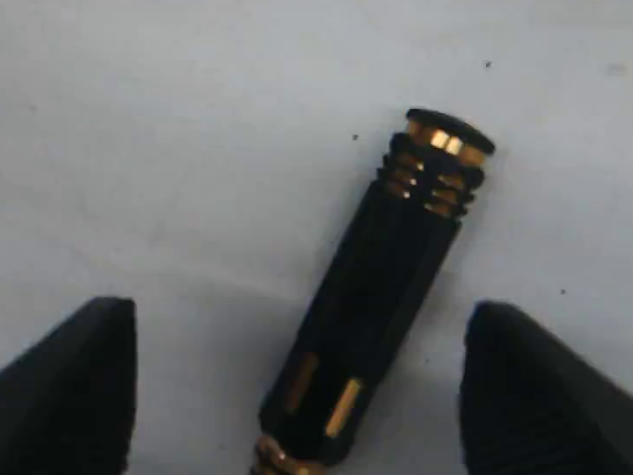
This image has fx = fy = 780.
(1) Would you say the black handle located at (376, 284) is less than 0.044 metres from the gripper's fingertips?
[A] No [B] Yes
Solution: B
